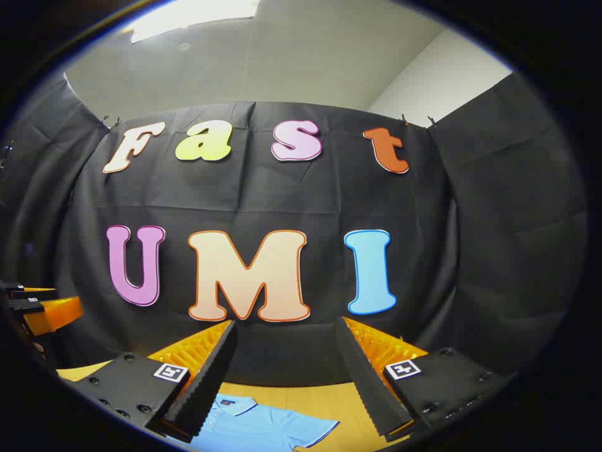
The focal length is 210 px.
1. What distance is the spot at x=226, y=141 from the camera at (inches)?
26.7 inches
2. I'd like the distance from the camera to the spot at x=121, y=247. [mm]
454 millimeters
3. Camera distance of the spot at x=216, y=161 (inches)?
25.6 inches
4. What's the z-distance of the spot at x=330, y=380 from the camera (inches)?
18.5 inches
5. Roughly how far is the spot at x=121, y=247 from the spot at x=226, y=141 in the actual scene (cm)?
58.2 centimeters
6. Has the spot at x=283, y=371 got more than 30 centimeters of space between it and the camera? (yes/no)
yes
